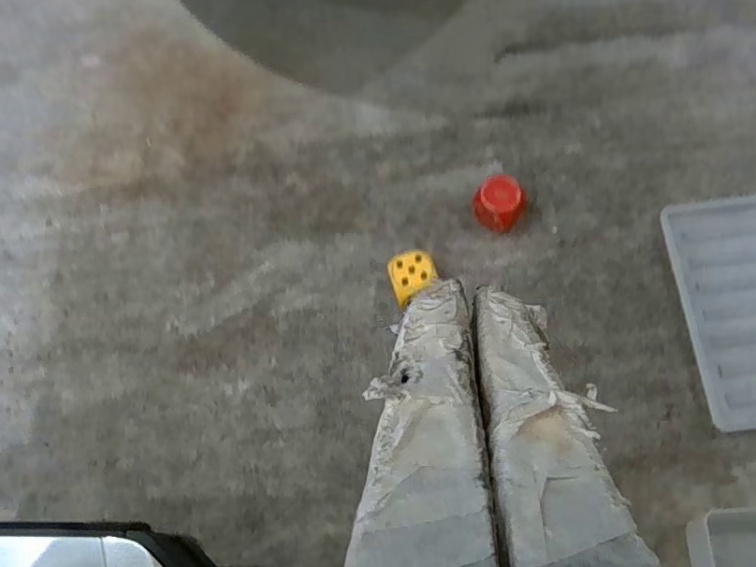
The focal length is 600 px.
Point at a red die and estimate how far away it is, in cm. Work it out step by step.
Location: (499, 202)
Edges: (483, 226), (515, 178)
Apparent size = √((515 - 483)² + (226 - 178)²) = 58 px
Physical size ≈ 6.6 cm
Distance from the camera = focal length · physical size / apparent size = 600 · 6.6 / 58 = 68.3 cm
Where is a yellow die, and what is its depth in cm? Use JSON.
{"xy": [411, 273], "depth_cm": 66.8}
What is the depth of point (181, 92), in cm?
82.2
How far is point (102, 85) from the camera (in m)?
0.834
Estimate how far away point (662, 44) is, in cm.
79.8
